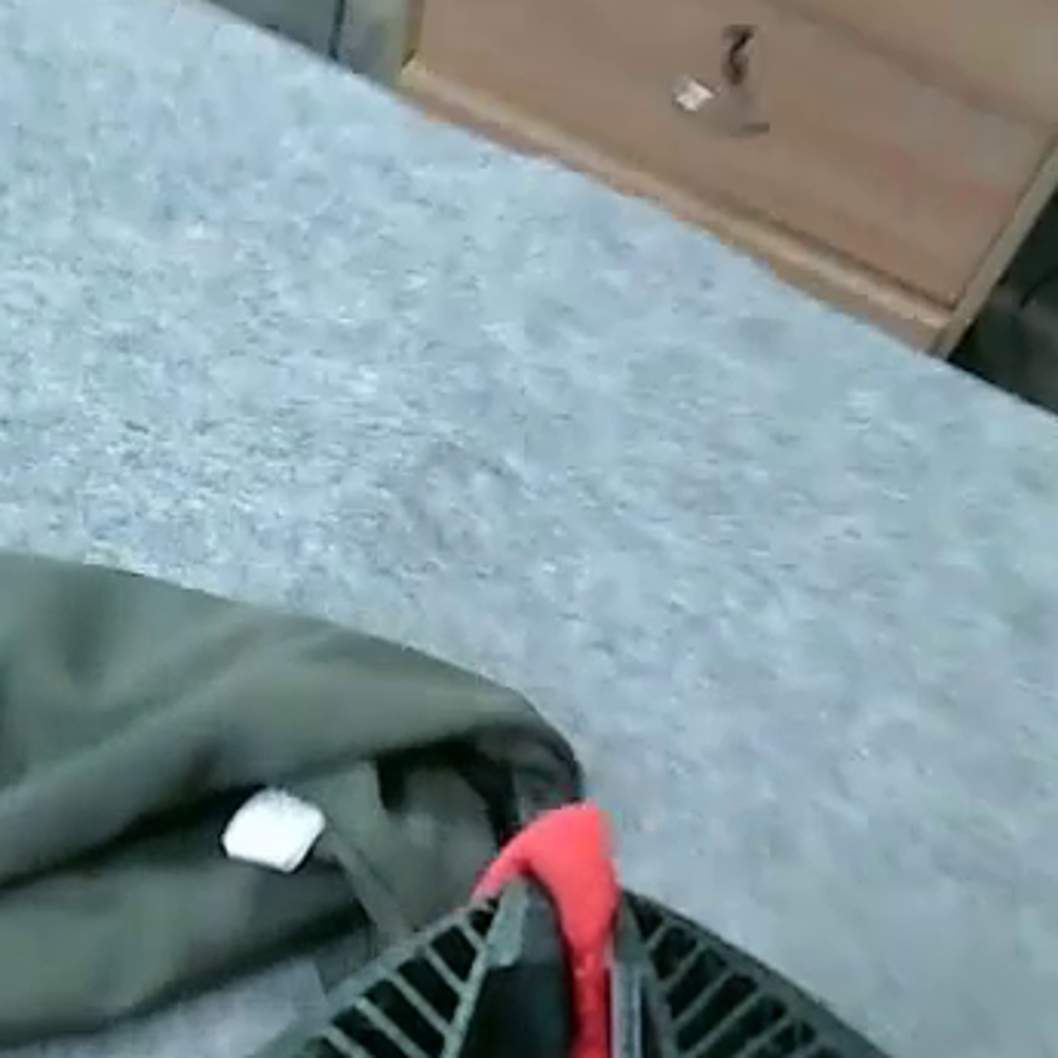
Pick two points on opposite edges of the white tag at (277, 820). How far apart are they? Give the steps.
Physical span ≈ 1.3 cm
Edges: (256, 862), (291, 794)
Apparent span = √((291 - 256)² + (862 - 794)²) = 76 px
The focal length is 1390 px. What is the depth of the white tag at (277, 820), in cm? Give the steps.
Distance from the camera = focal length · physical span / apparent span = 1390 · 1.3 / 76 = 23.8 cm
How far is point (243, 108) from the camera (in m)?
0.368
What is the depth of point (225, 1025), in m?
0.256
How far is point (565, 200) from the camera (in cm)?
36.9
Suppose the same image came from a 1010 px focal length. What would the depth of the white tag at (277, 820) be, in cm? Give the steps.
Distance from the camera = focal length · physical span / apparent span = 1010 · 1.3 / 76 = 17.3 cm
